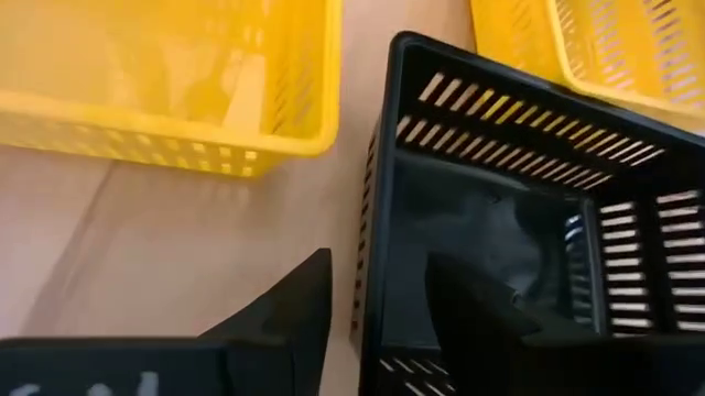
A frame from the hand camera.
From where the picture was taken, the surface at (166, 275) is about 12 cm away.
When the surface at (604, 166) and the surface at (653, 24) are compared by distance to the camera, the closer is the surface at (604, 166).
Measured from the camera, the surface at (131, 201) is 13 cm away.
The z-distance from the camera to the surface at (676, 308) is 15 cm.
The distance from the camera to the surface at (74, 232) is 12 cm.
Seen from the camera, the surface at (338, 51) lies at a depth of 10 cm.
